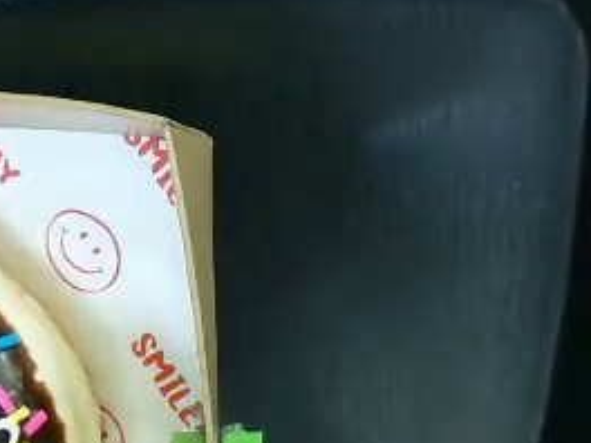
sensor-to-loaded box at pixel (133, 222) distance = 15 centimetres
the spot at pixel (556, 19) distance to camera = 20 centimetres
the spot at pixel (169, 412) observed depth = 16 centimetres
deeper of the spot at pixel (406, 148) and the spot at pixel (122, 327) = The spot at pixel (406, 148)
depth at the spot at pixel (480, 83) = 20 centimetres
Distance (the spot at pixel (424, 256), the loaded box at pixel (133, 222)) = 10 centimetres
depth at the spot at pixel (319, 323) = 23 centimetres
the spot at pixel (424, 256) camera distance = 22 centimetres
